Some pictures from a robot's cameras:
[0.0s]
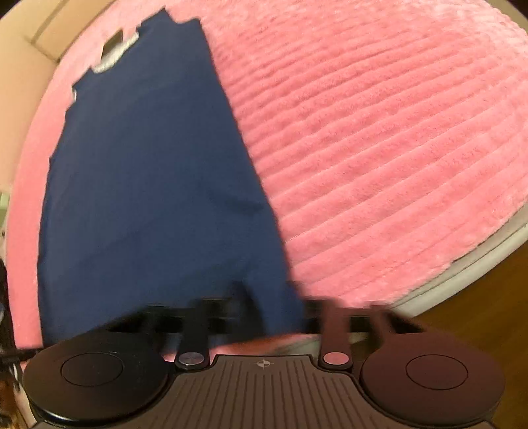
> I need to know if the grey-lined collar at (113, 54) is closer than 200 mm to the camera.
No.
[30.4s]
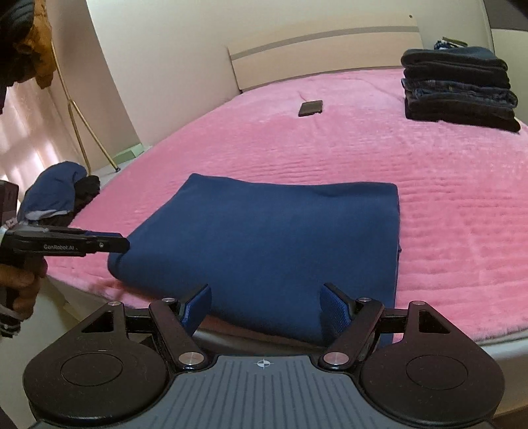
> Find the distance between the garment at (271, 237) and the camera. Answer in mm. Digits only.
238
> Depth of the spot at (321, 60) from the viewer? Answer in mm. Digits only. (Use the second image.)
1595
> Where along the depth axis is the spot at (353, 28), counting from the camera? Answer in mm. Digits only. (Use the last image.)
1332
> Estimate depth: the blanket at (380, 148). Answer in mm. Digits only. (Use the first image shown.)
150
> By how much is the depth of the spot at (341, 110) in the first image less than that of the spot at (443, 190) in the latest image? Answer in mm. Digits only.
64
